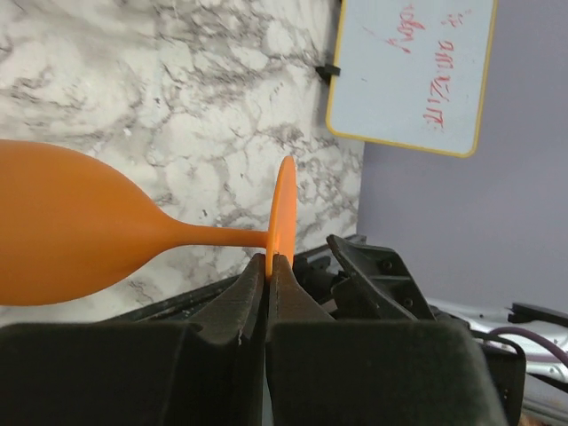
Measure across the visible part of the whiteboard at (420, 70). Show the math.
Actual span ≈ 27.9 cm
Opposite edges: (334, 59), (485, 79)
Span in pixels = √((485 − 334)² + (79 − 59)²) = 152 px
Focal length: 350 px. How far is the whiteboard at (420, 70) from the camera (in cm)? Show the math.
Depth = focal length × actual span ÷ span in pixels = 350 × 27.9 ÷ 152 = 64.2 cm
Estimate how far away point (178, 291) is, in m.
0.40
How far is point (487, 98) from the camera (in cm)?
72.4
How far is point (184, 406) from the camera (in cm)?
4.2
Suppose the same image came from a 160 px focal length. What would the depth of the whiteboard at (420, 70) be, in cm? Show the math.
Depth = focal length × actual span ÷ span in pixels = 160 × 27.9 ÷ 152 = 29.4 cm
